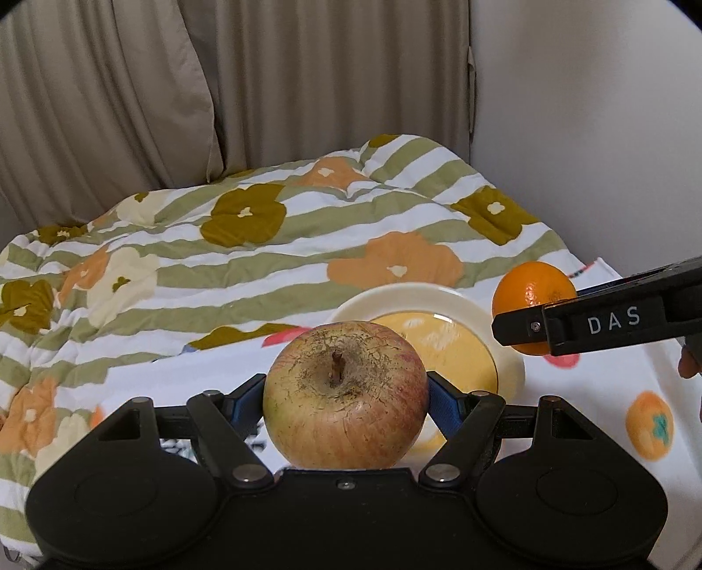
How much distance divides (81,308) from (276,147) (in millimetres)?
896

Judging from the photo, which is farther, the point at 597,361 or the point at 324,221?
the point at 324,221

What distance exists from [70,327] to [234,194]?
61.8cm

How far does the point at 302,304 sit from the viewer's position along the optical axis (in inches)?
25.04

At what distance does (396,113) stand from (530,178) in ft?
1.944

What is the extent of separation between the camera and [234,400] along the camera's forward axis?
0.355ft

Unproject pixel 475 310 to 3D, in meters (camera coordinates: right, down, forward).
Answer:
(0.136, 0.006, 0.326)

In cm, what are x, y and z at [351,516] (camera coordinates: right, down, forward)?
(0.1, 3.8, 5.0)

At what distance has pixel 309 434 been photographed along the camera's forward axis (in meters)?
0.107

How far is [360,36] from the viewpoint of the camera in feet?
2.969

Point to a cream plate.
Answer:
[512, 355]

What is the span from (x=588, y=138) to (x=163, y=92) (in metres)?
1.314

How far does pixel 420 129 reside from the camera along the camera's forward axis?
4.055ft

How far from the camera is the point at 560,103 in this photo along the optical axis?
696 millimetres

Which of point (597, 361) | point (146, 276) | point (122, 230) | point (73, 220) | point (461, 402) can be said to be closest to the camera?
point (461, 402)

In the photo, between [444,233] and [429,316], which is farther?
[444,233]

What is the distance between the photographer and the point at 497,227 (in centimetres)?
76.8

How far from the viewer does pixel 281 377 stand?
0.122 metres

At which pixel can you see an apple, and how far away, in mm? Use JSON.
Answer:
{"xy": [345, 394], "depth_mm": 112}

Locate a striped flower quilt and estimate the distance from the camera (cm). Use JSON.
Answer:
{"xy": [246, 228], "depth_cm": 82.7}
